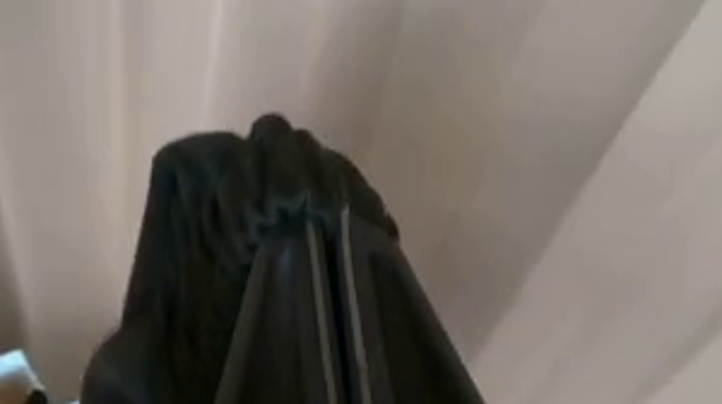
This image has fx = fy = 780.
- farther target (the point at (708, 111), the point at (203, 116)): The point at (203, 116)
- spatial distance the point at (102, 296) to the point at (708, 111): 80.7 cm
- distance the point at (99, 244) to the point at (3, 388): 47.9 cm
